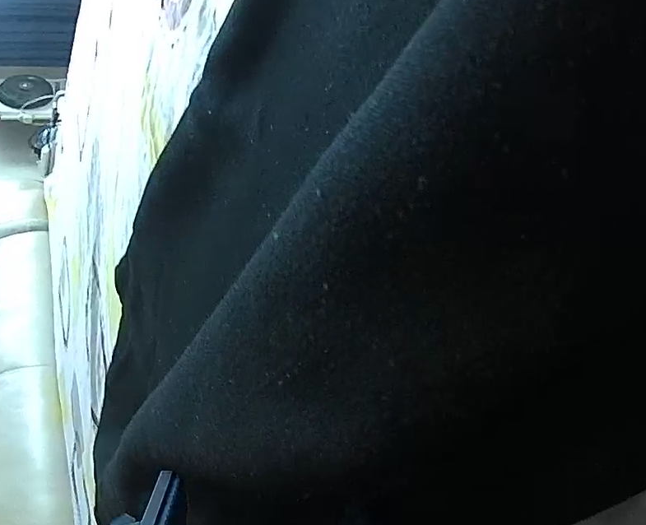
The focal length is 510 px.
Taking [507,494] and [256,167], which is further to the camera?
[256,167]

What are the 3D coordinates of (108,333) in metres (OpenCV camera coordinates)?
(-0.203, 0.063, 0.443)

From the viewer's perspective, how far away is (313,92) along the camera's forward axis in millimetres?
120

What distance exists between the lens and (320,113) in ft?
0.39

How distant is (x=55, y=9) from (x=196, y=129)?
3007 millimetres

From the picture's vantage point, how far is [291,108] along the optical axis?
128 mm

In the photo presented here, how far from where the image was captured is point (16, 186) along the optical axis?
1739 mm

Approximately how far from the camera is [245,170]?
0.15 meters

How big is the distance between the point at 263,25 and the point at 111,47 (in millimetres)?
465

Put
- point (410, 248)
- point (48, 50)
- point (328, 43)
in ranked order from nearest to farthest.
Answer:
point (410, 248) < point (328, 43) < point (48, 50)

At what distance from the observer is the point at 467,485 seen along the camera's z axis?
0.09m

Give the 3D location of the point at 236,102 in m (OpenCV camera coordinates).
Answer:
(-0.026, -0.052, 0.153)

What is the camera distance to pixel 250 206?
15.0 centimetres

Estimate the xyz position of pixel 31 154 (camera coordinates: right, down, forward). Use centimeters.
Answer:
(-144.2, -61.3, 222.2)

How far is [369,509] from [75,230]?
0.87 metres

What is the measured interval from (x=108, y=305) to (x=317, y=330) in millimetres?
419

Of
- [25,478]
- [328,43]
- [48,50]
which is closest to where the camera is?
[328,43]

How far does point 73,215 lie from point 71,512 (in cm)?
74.9

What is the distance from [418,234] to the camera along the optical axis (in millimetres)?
69

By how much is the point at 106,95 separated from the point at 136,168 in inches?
9.82

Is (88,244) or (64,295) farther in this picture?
(64,295)

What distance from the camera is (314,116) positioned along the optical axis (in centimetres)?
12.1

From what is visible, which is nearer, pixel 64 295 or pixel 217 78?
pixel 217 78
